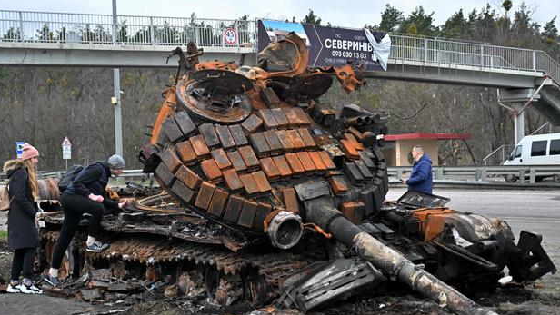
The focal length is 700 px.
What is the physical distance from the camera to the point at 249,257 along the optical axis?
772cm

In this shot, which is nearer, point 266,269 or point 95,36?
point 266,269

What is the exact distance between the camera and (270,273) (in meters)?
7.29

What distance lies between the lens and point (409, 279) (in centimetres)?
644

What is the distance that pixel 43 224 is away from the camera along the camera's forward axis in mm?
11248

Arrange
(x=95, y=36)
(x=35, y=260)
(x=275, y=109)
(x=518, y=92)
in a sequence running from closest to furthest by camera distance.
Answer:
(x=275, y=109) → (x=35, y=260) → (x=95, y=36) → (x=518, y=92)

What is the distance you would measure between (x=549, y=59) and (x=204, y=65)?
31.4 metres

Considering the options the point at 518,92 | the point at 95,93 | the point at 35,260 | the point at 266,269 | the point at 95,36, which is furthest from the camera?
the point at 95,93

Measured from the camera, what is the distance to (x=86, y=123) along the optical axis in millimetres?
56650

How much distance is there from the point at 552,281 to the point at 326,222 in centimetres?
348

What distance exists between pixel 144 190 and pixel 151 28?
16.2 meters

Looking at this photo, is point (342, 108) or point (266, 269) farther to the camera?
point (342, 108)

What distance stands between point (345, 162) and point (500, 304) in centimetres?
252

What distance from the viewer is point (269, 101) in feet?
29.8

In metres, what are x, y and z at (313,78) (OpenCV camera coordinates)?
(0.44, -1.04, 9.19)

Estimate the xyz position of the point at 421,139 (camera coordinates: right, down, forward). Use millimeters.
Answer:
(7713, -992, 38021)

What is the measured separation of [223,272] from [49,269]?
12.5 feet

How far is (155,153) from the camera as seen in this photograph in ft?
27.2

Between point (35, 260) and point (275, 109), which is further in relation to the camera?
point (35, 260)

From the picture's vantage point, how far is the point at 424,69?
3386 cm

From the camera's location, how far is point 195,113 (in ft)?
27.4

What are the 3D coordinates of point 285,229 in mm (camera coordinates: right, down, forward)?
(54, 770, 7465)

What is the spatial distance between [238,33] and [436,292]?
78.0ft
